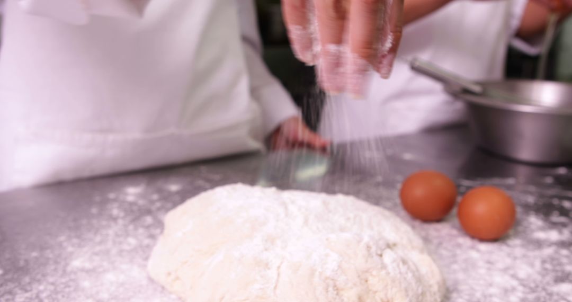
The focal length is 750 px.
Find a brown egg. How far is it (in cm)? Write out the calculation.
Location: (486, 213)
Endpoints: (457, 210), (516, 215)
Size in the image = sqrt((516 - 457)^2 + (215 - 210)^2) = 59 px
Actual size: about 5.0 cm
Distance from the camera = focal length * actual size / size in the image = 750 * 5.0 / 59 = 63.6 cm
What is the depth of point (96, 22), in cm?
71.2
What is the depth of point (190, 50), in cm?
76.8
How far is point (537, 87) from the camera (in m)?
0.922
